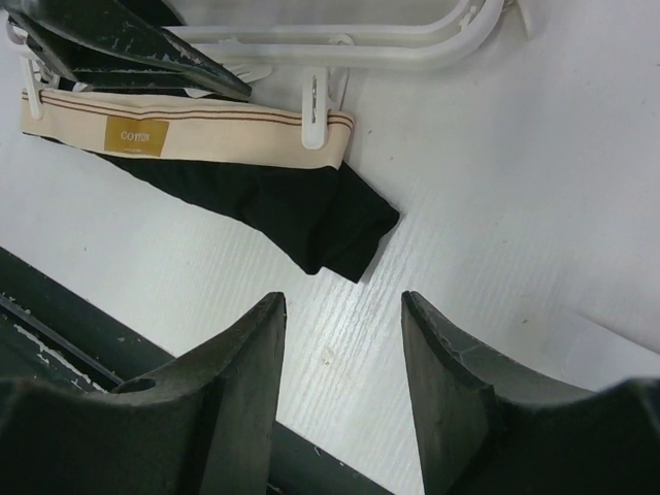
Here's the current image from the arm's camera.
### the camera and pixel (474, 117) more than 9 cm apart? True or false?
True.

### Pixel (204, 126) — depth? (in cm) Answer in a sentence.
Pixel (204, 126) has a depth from the camera of 27.0 cm.

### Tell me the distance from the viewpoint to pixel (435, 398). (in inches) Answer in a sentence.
Looking through the camera, pixel (435, 398) is about 3.6 in away.

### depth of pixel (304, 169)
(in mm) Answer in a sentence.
From the lens, pixel (304, 169) is about 246 mm away.

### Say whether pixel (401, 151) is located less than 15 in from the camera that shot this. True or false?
True.

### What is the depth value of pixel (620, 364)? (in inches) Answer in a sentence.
The depth of pixel (620, 364) is 7.3 in.

